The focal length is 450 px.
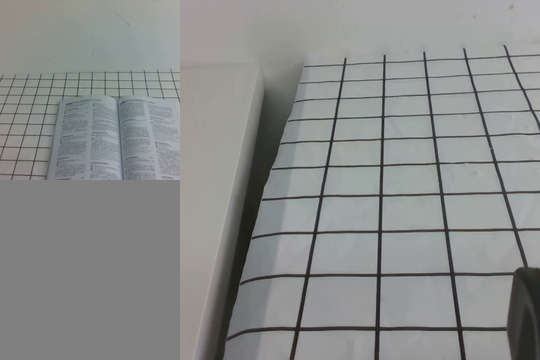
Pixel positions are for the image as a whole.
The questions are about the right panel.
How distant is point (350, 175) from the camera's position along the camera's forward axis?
0.394 m

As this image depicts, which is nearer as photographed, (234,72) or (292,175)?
(292,175)

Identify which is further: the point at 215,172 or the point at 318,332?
the point at 215,172

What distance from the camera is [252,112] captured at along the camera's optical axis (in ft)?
1.623

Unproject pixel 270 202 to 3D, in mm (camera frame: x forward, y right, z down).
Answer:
(377, -74, 18)

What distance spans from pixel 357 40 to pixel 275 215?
281 mm

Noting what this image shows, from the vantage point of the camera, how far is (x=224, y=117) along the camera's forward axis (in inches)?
18.89

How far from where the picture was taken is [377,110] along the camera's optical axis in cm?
47.5

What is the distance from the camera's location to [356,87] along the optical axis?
517mm

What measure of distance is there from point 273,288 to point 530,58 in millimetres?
409

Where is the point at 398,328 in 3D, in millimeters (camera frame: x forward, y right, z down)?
(276, 23, 91)

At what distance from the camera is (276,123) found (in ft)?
2.055

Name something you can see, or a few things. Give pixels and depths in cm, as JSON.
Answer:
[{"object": "white block", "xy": [183, 203], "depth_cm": 37.8}]

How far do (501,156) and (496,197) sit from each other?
5.5cm

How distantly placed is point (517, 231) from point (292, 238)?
0.545 feet

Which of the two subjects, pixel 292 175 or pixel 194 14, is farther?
pixel 194 14

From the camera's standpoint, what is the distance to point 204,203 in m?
0.376

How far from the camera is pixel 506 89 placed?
0.486 metres
